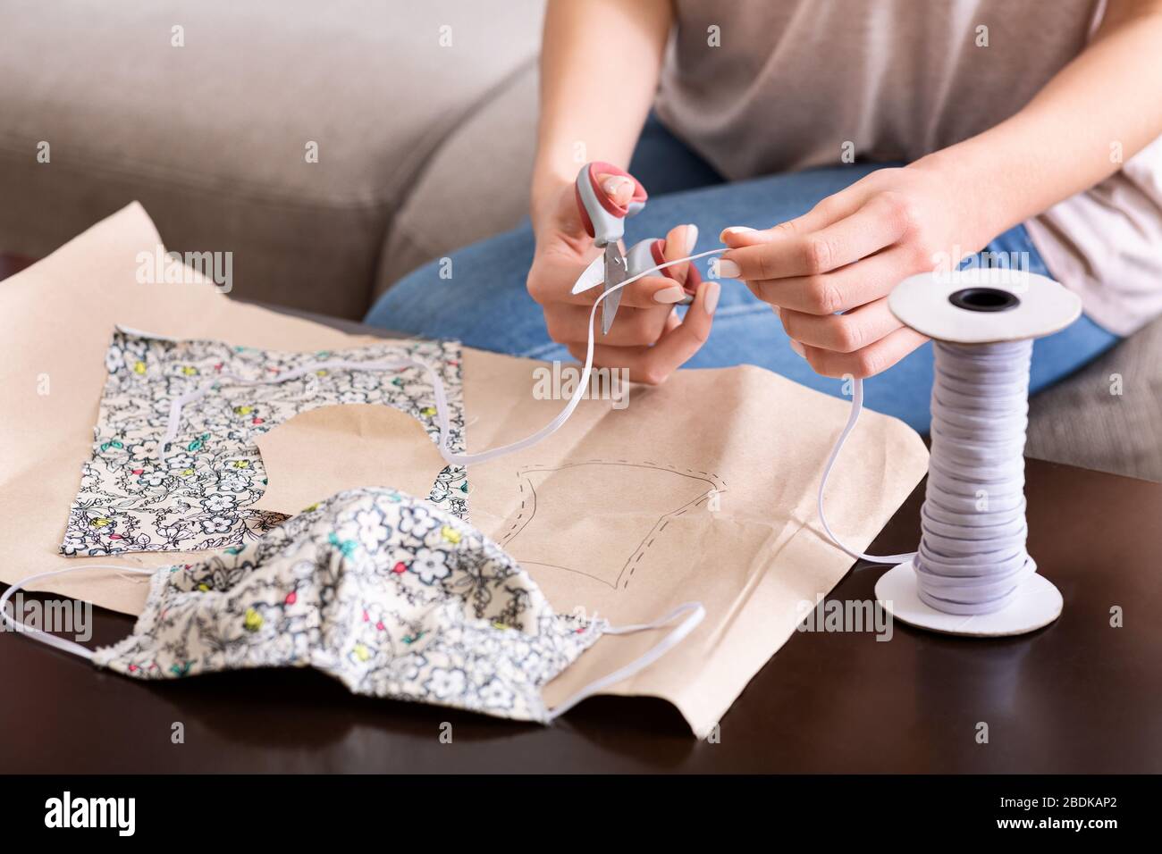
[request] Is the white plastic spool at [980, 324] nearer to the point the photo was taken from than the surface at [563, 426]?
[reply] yep
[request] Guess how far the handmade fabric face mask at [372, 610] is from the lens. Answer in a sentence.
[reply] The handmade fabric face mask at [372, 610] is at a depth of 0.734 metres.
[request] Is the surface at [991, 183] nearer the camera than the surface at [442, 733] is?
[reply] nope
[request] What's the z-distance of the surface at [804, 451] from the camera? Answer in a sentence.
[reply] From the lens, the surface at [804, 451] is about 0.861 metres away.
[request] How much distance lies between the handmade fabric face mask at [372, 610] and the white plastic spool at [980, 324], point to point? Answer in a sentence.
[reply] The straight-line distance between the handmade fabric face mask at [372, 610] and the white plastic spool at [980, 324] is 0.262 metres.
